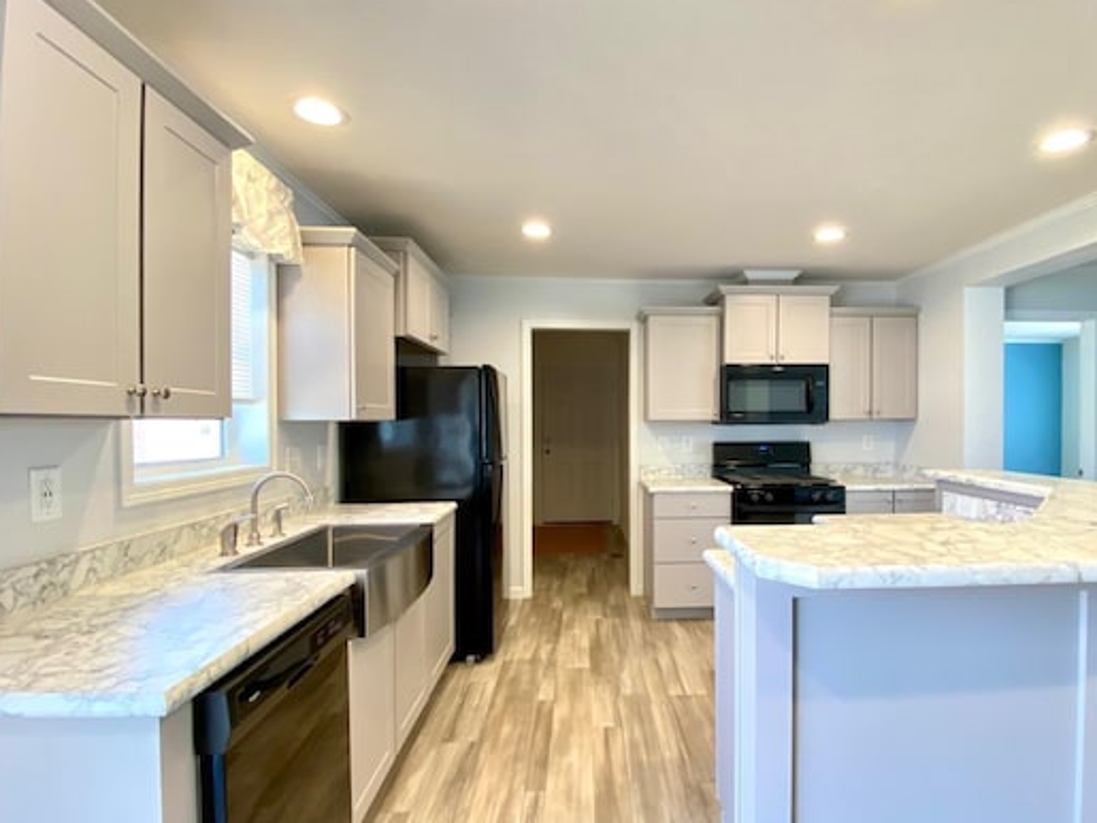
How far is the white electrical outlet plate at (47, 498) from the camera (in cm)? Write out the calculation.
Opposite edges: (45, 467), (47, 521)
Physical size ~ 13.3 cm
Apparent size = sqrt((47 - 45)**2 + (521 - 467)**2) = 54 px
Focal length ~ 560 px
Distance from the camera = focal length * physical size / apparent size = 560 * 13.3 / 54 = 137.9 cm
